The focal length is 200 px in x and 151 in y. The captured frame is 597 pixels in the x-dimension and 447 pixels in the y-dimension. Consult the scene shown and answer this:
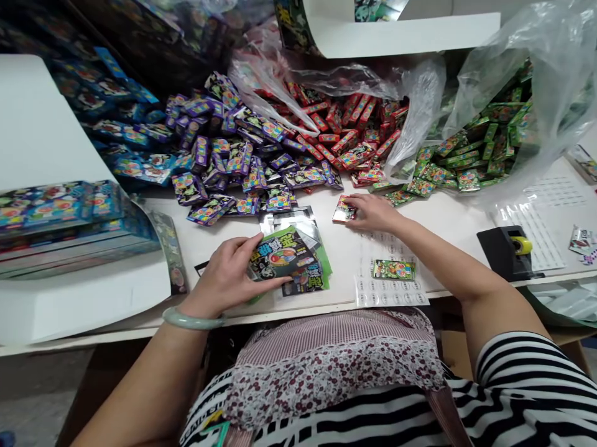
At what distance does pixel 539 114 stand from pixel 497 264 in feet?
1.293

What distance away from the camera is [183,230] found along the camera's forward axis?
1.540 ft

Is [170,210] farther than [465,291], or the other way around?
[170,210]

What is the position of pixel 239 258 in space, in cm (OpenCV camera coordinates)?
(-7.4, 6.3, 30.8)

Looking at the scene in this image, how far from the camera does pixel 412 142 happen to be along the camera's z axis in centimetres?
30.4

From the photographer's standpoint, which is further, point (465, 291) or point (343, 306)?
point (343, 306)

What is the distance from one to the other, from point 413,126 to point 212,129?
1.273ft

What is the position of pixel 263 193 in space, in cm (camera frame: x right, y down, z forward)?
(-6.5, -8.2, 45.2)

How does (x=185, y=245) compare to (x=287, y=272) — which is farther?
(x=185, y=245)

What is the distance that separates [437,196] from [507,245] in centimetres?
20.5

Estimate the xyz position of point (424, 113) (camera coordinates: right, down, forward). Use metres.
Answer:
(0.206, -0.245, 0.291)

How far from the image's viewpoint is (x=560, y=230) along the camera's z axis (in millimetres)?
353

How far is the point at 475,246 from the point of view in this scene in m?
0.372

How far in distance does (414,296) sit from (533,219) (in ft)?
1.388

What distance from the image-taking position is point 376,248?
0.389 m

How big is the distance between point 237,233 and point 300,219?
0.411ft

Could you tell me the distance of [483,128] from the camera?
0.352 m

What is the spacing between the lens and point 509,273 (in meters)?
0.303

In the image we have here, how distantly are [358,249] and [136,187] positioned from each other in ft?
1.547

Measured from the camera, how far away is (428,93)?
11.34 inches

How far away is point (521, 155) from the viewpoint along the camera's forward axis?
0.313 metres
